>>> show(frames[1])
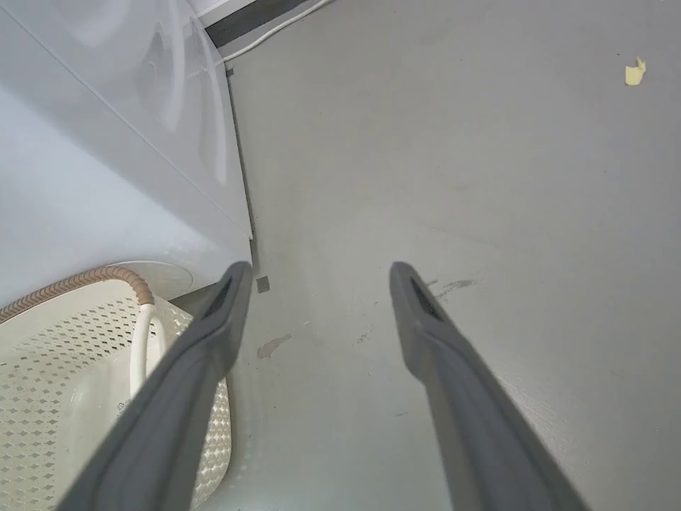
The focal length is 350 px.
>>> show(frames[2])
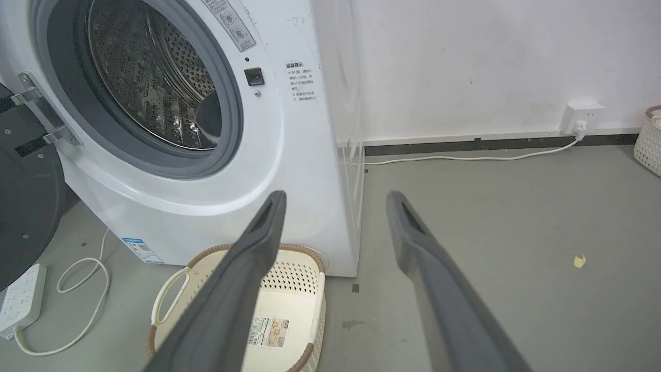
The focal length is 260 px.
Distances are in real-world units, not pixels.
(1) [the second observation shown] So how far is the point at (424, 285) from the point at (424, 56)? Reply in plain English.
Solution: It comes to 0.813 m.
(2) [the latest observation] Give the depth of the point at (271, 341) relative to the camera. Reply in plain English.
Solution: Somewhere near 0.508 m.
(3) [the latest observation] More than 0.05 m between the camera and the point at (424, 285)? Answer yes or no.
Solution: yes
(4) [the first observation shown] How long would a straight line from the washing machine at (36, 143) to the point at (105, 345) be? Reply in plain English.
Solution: Estimated: 0.299 m.
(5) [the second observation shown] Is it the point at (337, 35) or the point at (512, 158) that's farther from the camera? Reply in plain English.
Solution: That would be the point at (512, 158).
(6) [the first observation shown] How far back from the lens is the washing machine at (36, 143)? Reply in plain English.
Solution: Around 0.193 m.
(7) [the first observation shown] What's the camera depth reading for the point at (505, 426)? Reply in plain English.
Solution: It's roughly 0.063 m from the lens.
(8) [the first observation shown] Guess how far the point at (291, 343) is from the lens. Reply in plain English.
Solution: Close to 0.390 m.
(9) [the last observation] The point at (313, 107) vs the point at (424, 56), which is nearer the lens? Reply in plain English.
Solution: The point at (313, 107).
